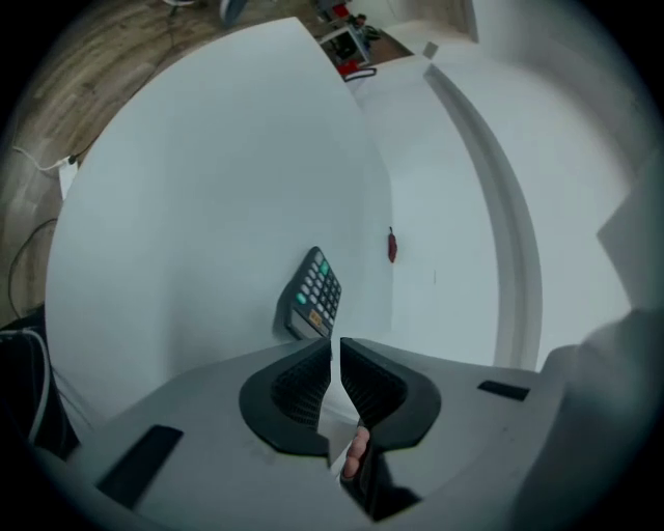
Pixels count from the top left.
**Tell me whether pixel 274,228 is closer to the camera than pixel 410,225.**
yes

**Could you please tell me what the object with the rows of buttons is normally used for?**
It is normally used for doing arithmetic.

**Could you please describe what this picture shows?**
A wide-angle view from a gripper shows its two dark jaws in front of a white surface with a dark calculator and a small red object on it, and part of a wood-look floor beyond.

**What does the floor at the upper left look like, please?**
It looks like brownish-grey wooden planks.

